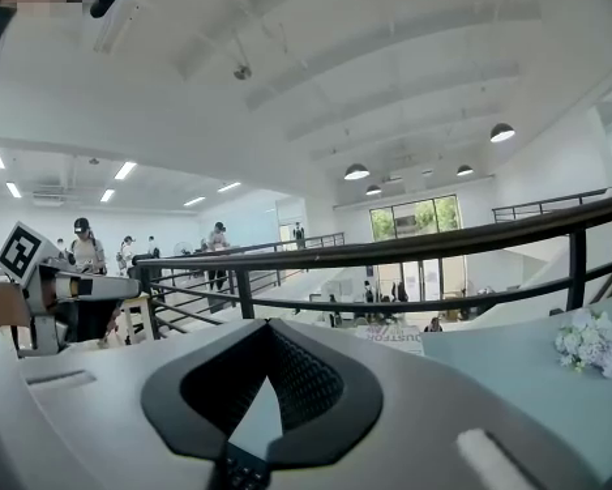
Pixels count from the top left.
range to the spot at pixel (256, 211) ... 5.68 m
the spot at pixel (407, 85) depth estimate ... 2.92 m
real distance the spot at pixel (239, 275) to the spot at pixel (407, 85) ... 4.36 m
